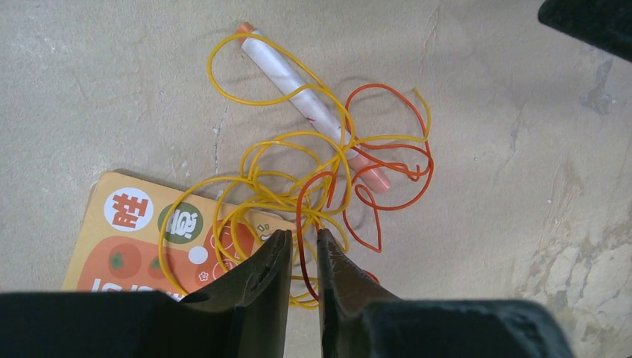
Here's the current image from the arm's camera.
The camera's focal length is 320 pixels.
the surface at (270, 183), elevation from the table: 0.00 meters.
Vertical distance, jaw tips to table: 0.05 meters.
